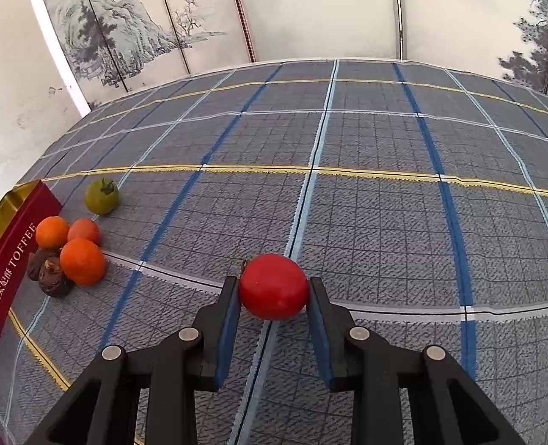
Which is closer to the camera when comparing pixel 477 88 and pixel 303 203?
pixel 303 203

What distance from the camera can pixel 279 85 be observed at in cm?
35.1

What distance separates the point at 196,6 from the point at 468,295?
115.2 cm

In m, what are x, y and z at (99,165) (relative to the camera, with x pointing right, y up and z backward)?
(-0.250, 0.081, -0.307)

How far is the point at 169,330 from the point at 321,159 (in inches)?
6.75

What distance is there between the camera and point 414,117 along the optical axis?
23.4 cm

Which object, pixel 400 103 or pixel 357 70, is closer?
pixel 400 103

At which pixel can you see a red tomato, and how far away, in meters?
[274, 286], 0.105 meters

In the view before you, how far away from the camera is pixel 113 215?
0.219 m

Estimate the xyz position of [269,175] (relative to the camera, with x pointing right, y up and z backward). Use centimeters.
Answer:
(-0.4, 3.8, -20.9)

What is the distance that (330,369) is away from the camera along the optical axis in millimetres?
64

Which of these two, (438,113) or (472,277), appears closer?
(472,277)

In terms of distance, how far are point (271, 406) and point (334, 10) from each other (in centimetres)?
87.4

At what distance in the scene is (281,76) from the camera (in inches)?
14.96

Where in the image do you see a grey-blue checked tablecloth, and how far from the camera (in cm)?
[380, 168], 19.1 cm

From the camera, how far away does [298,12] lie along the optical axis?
0.604 meters

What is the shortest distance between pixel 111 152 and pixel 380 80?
1.346ft

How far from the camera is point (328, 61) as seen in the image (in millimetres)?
409

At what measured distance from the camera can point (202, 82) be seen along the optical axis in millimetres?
458
